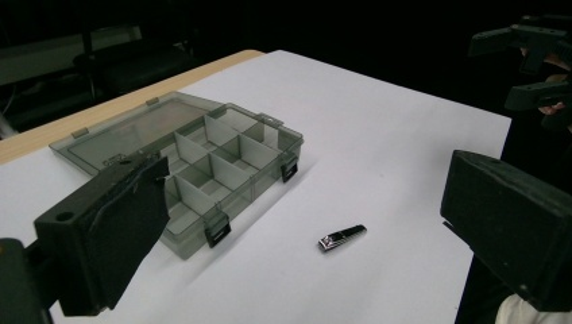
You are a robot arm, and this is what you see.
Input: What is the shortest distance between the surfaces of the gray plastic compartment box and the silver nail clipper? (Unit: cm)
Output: Around 7.8 cm
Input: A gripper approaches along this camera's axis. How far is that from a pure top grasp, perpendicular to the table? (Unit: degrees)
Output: Around 50 degrees
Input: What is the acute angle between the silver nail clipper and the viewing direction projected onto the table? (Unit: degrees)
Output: Around 59 degrees
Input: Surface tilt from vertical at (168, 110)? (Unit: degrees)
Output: Around 89 degrees
